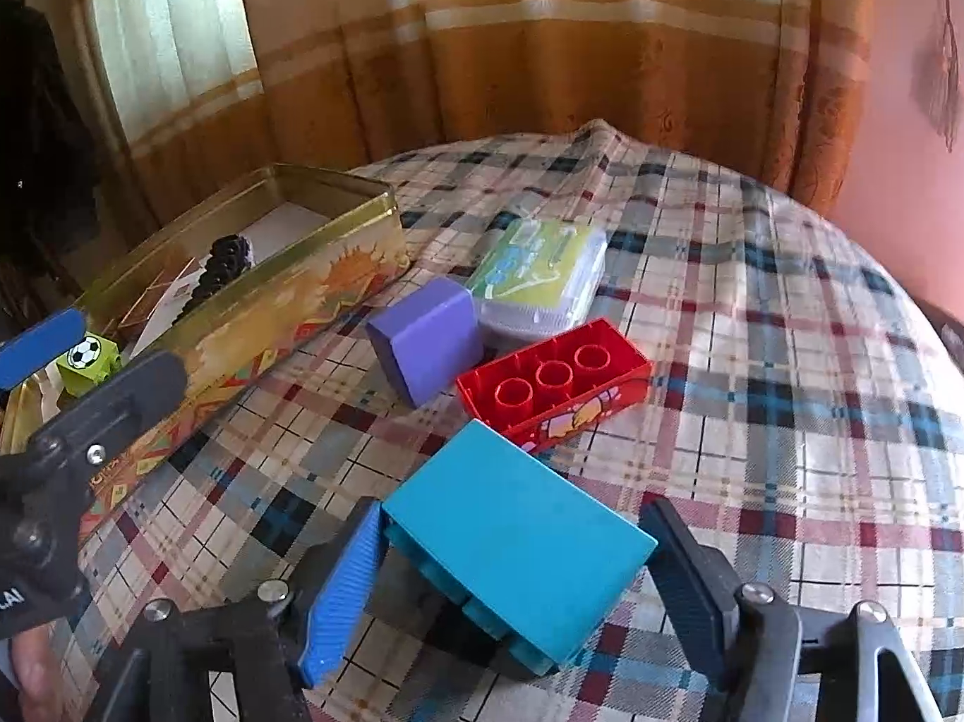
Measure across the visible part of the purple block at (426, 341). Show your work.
Real size ≈ 4.2 cm
Edges: (382, 368), (476, 313)
Size in the image = √((476 - 382)² + (368 - 313)²) = 109 px
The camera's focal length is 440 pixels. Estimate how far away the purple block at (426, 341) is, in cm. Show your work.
Depth = focal length · real size / size in the image = 440 · 4.2 / 109 = 17.0 cm
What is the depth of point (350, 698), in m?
0.100
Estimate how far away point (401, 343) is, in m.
0.148
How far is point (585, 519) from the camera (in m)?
0.102
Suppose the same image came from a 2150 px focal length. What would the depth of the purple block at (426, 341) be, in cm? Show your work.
Depth = focal length · real size / size in the image = 2150 · 4.2 / 109 = 82.8 cm
